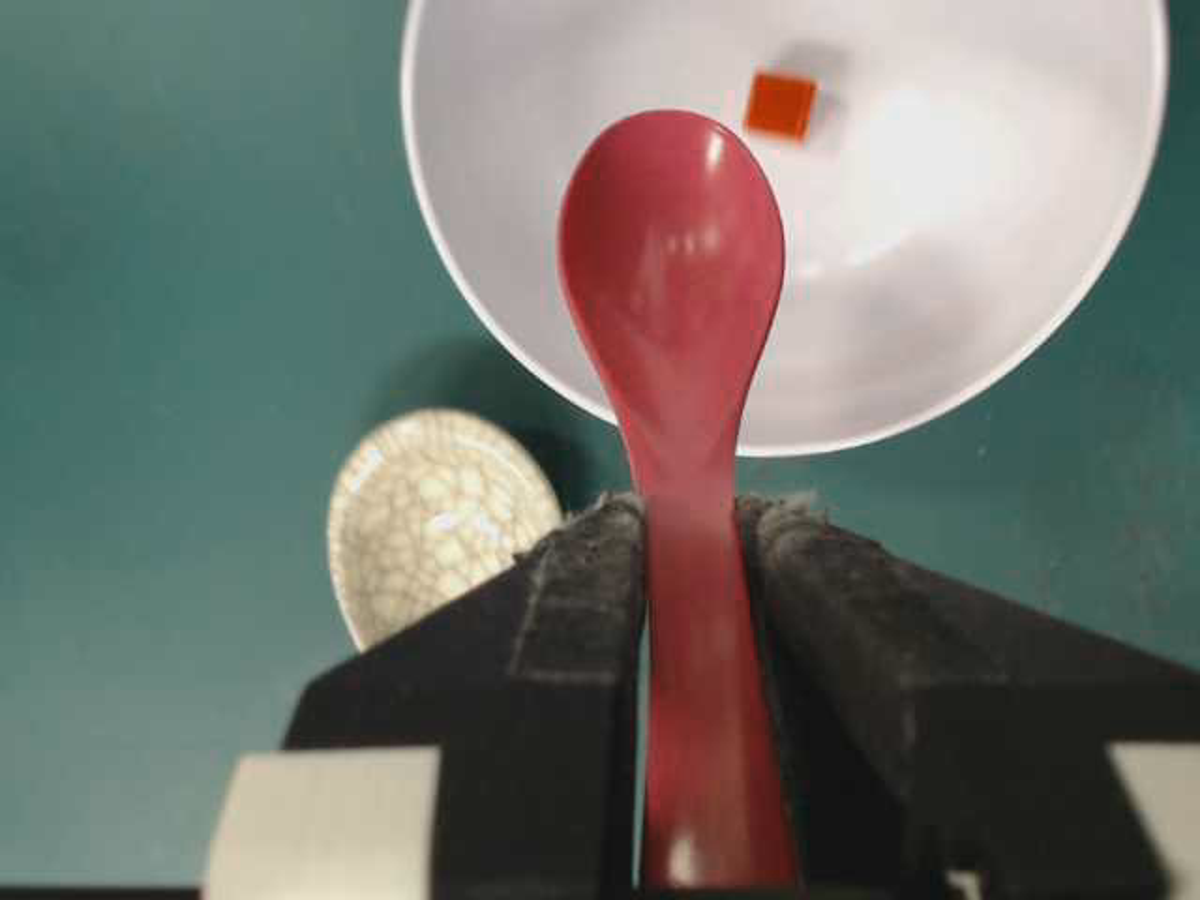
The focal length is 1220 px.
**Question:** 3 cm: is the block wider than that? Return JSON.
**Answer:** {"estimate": false}

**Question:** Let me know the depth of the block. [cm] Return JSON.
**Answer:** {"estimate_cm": 29.2}

